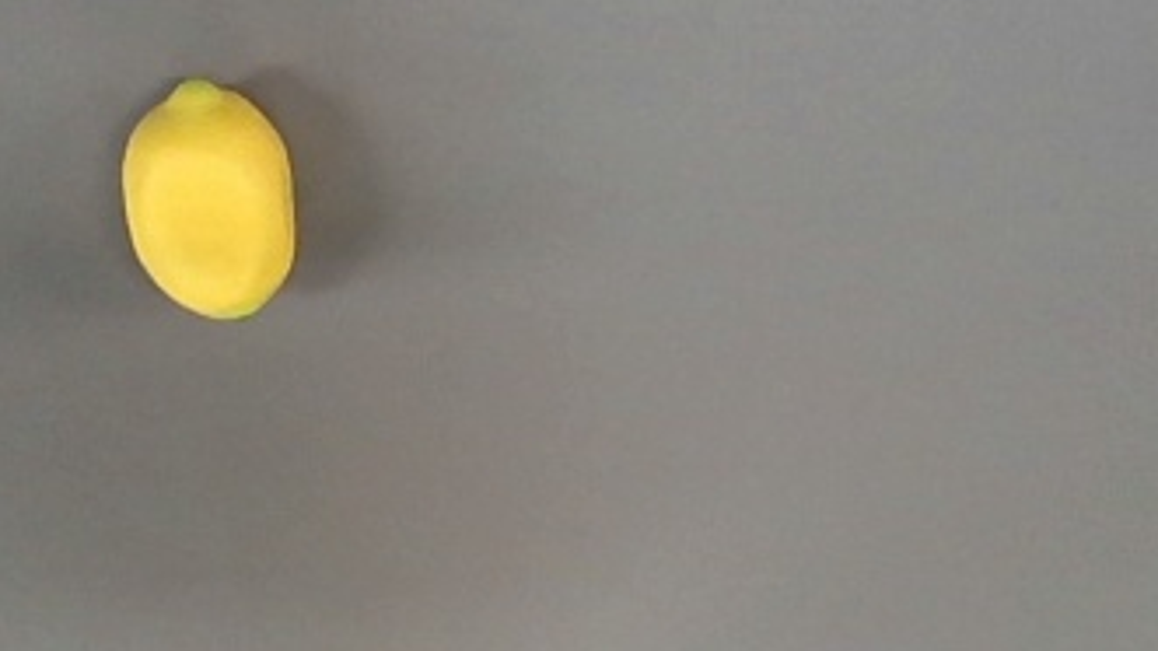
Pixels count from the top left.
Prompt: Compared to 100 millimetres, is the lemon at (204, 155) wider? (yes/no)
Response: No.

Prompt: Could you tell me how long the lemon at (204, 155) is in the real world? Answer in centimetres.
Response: 8.6 centimetres.

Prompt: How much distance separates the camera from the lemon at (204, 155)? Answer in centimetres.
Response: 48.1 centimetres.

